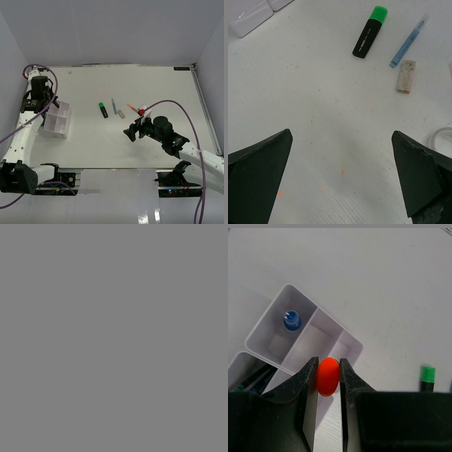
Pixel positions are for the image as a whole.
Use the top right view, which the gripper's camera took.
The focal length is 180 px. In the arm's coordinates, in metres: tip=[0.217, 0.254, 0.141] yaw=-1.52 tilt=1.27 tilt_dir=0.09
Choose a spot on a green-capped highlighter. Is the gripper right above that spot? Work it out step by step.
Green-capped highlighter: pixel (370, 32)
Going straight down, the gripper lands at: (356, 158)
Offset right in the picture ≈ 0.028 m
Offset up in the picture ≈ 0.212 m
Picture right, in the arm's axes = (cos(yaw), sin(yaw)) = (cos(-1.52), sin(-1.52)) = (0.051, -0.999)
Picture up, in the arm's axes = (-sin(yaw), cos(yaw)) = (0.999, 0.051)
Move = offset right * picture right + offset up * picture up = 0.028 * (0.051, -0.999) + 0.212 * (0.999, 0.051) = (0.213, -0.017) m
Goal = tip + move = (0.217, 0.254) + (0.213, -0.017) = (0.430, 0.237) m
Distance to move = sqrt(0.213^2 + (-0.017)^2) = 0.214 m
Lined up (within 0.02 m)? 0.214 >= 0.02, so no
